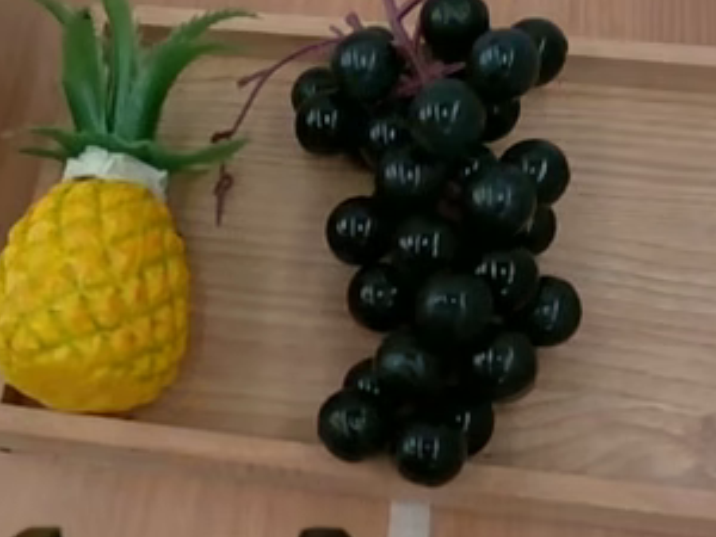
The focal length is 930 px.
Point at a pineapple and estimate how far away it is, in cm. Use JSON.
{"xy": [87, 301], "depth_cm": 24.3}
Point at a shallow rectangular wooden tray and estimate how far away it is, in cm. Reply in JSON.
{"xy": [714, 402], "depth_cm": 27.8}
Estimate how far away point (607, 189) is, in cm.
30.7
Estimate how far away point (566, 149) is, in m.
0.314
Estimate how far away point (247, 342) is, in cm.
29.6
